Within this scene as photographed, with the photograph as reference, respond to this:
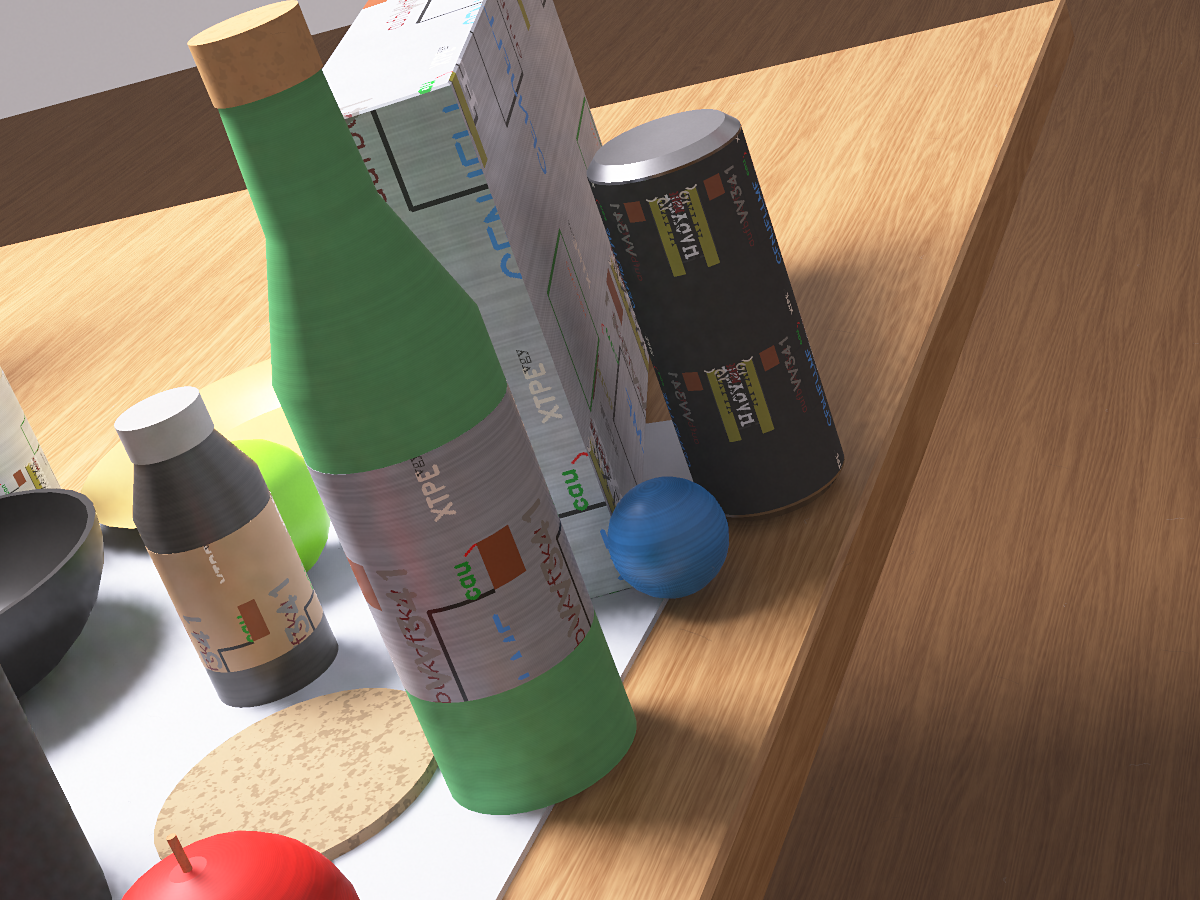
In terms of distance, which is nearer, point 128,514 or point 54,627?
point 54,627

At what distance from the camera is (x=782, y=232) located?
93.9cm

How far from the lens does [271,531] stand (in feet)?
2.191

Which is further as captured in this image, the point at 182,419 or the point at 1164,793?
the point at 1164,793

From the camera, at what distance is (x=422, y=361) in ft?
1.687

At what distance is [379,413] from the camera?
515mm

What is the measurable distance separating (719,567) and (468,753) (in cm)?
11.9

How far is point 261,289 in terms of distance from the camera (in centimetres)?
114.4

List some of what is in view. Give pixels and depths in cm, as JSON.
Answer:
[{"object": "can", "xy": [717, 312], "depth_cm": 64.3}]

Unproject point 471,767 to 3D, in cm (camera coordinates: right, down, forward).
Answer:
(-3.7, 9.1, 56.5)

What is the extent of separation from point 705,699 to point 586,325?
0.172 metres

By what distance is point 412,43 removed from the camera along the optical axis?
667mm

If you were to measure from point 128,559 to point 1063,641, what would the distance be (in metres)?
1.087

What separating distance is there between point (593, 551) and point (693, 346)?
0.076 meters

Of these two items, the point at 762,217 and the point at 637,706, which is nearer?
the point at 637,706

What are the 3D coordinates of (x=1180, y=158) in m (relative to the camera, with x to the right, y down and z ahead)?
(0.779, -0.391, 2.653)

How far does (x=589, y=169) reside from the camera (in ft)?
2.126

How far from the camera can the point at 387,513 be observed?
1.733 ft
